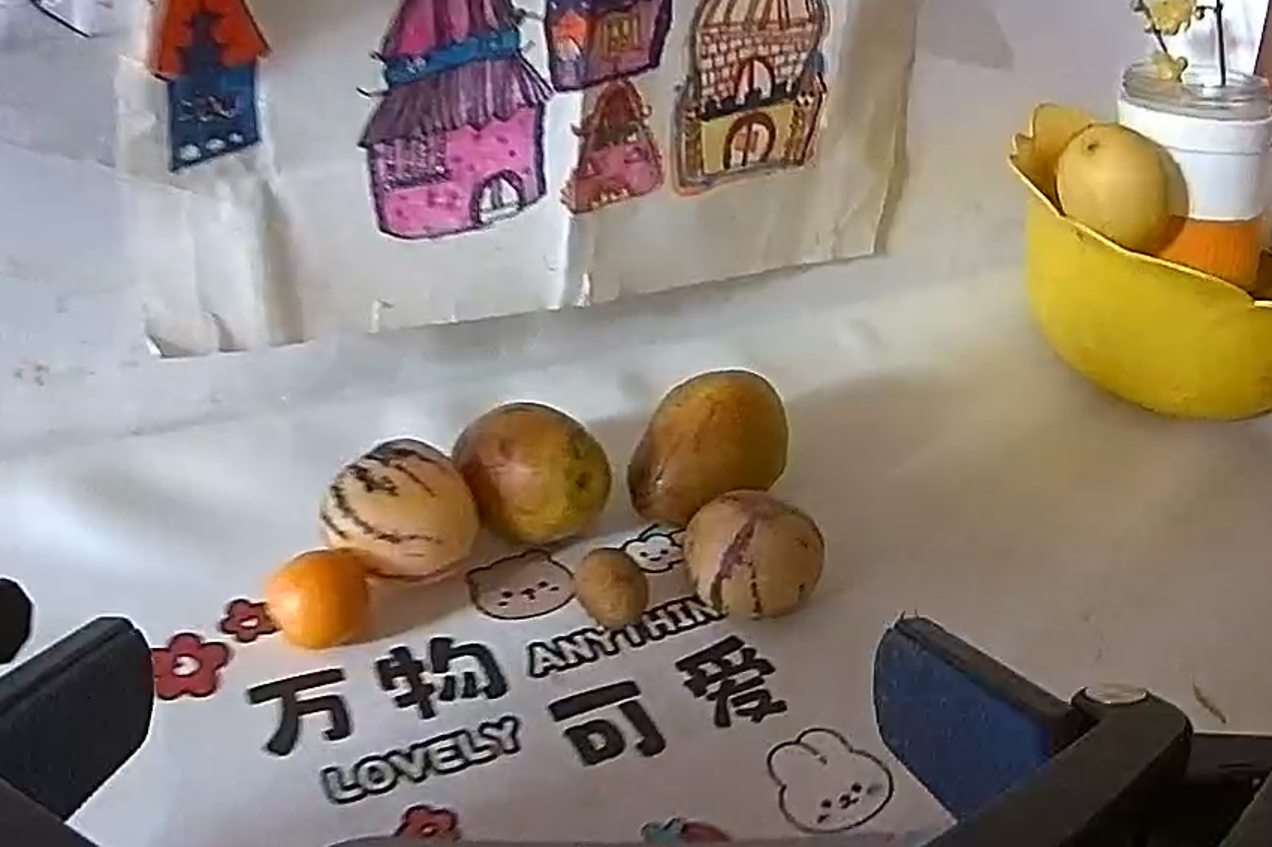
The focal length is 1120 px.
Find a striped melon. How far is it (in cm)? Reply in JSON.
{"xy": [400, 508], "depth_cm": 38.0}
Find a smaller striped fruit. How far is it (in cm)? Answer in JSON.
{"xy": [751, 552], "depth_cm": 37.6}
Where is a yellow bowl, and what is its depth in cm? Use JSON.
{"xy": [1182, 317], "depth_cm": 44.0}
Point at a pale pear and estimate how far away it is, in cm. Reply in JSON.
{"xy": [1118, 186], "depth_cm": 43.3}
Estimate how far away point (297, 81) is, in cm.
42.0
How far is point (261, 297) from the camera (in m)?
0.443
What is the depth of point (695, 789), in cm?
33.2
